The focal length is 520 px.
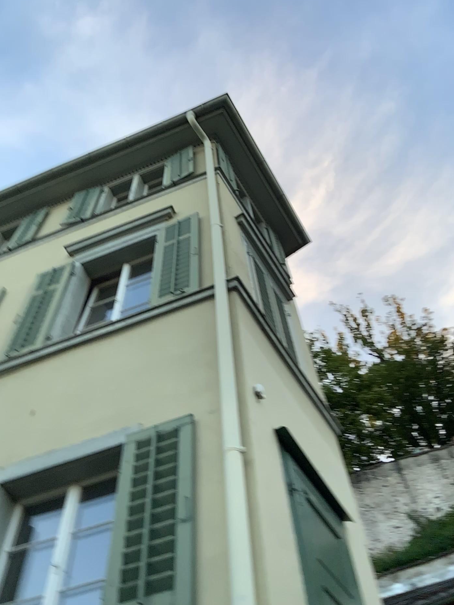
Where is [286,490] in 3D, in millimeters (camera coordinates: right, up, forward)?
(354, -1131, 3166)

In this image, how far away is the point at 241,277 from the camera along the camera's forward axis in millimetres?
4659

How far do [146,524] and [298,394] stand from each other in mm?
2231

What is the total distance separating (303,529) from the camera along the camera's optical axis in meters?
3.08

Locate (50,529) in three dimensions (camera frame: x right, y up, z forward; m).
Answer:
(-1.25, -1.61, 3.72)

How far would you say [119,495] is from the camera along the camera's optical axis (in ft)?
9.74

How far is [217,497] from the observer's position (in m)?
2.74

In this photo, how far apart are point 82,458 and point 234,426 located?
1136 millimetres

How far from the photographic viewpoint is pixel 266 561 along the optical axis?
93.2 inches

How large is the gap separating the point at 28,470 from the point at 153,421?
0.94 m

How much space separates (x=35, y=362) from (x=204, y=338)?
1663 millimetres

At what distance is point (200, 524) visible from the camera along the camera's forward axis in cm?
261

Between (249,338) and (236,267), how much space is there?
98 cm

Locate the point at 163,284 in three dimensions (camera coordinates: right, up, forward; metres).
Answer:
(-0.60, 0.17, 4.89)

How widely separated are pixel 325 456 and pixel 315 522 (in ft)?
4.71

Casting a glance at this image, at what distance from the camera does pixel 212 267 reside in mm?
4540

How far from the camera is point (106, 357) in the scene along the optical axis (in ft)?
14.0

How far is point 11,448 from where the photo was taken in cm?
380
